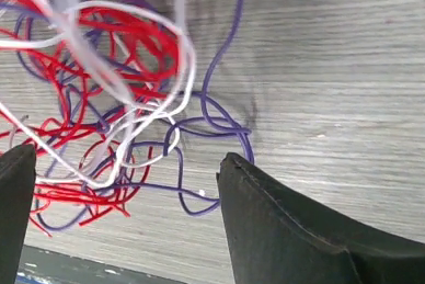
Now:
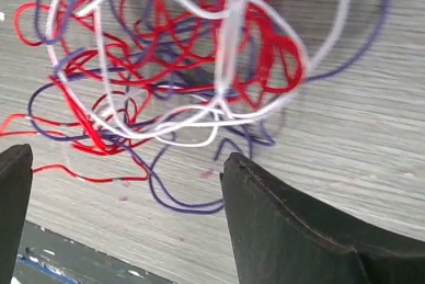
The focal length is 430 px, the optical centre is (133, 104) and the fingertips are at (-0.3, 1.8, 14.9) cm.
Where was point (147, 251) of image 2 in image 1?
[114, 249]
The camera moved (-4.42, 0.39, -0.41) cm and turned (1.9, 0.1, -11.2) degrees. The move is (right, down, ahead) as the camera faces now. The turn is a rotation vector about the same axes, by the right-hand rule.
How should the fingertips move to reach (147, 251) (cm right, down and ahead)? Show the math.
In image 1: (114, 249)
Lens distortion: small
Corrected for the turn = (114, 249) rotated by (-1.9, -0.1, 11.2) degrees = (83, 258)
Shift in x = 83 - 147 = -64 px
Pixels from centre = 83 - 133 = -50 px
Depth = (focal length × move right - pixels from centre × move ahead) / shift = (430 × (-4.42) - (-50) × (-0.41)) / (-64) = (-1900.6 - 20.5) / (-64) = -1921.1 / (-64) = 30.0 cm
Right of the camera = (x - centre x) × depth / focal length = (147 - 133) × 30.0 / 430 = 1.0 cm
Down from the camera = (y - centre y) × depth / focal length = (251 - 104) × 30.0 / 430 = 10.3 cm
From the fingertips = (right, down, depth) - fingertips = (1.0, 10.3, 30.0) - (-0.3, 1.8, 14.9) = (1.3, 8.5, 15.1) cm
Between the fingers? no
